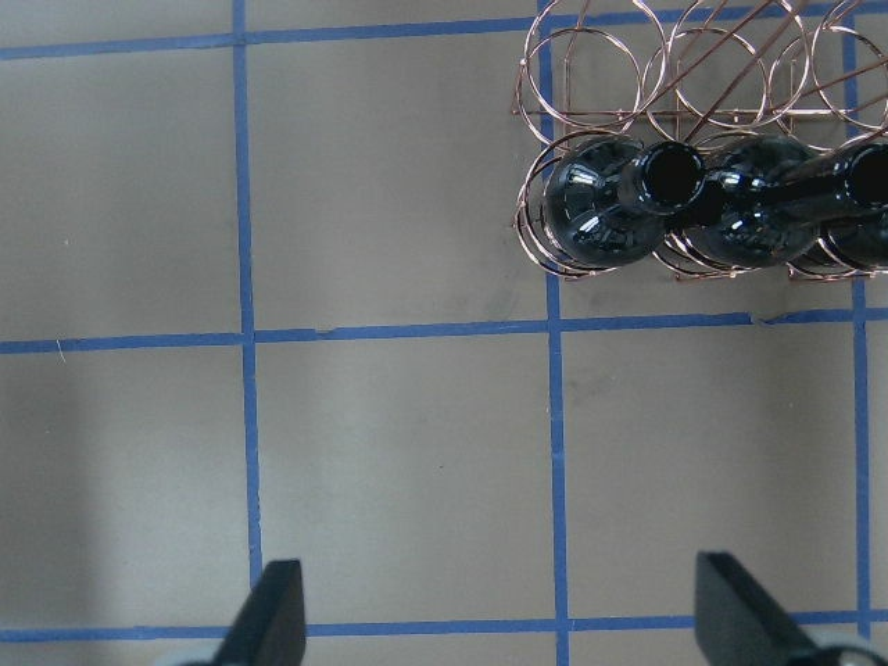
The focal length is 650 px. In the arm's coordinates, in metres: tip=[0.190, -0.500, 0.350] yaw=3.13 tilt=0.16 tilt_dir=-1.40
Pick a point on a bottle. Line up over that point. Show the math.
Bottle: pixel (600, 194)
Going straight down, the gripper lands at: (476, 424)
Error right in the image ≈ 0.063 m
Error up in the image ≈ 0.134 m
Image right, in the arm's axes = (cos(yaw), sin(yaw)) = (cos(3.13), sin(3.13)) = (-1.000, 0.012)
Image up, in the arm's axes = (-sin(yaw), cos(yaw)) = (-0.012, -1.000)
Move = error right × image right + error up × image up = 0.063 × (-1.000, 0.012) + 0.134 × (-0.012, -1.000) = (-0.065, -0.133) m
Goal = tip + move = (0.190, -0.500) + (-0.065, -0.133) = (0.125, -0.633) m
Length of the move = √((-0.065)² + (-0.133)²) = 0.148 m
Lined up already (within 0.02 m)? 0.148 ≥ 0.02, so no
